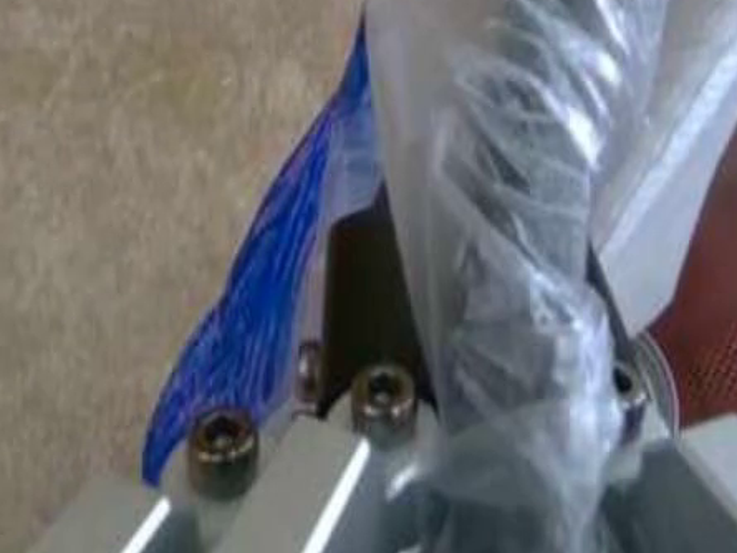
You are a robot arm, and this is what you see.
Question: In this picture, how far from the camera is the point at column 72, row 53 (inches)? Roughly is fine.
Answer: approximately 21 inches

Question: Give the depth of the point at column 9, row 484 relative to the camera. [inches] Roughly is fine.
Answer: approximately 16 inches

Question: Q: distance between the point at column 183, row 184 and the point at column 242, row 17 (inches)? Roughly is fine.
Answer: approximately 5 inches

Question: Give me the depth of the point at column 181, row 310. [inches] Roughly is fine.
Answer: approximately 19 inches

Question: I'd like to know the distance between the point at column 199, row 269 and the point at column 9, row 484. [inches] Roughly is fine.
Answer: approximately 6 inches

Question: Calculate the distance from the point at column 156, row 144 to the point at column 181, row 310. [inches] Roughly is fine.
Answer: approximately 4 inches

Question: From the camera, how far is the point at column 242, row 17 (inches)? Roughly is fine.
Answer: approximately 23 inches

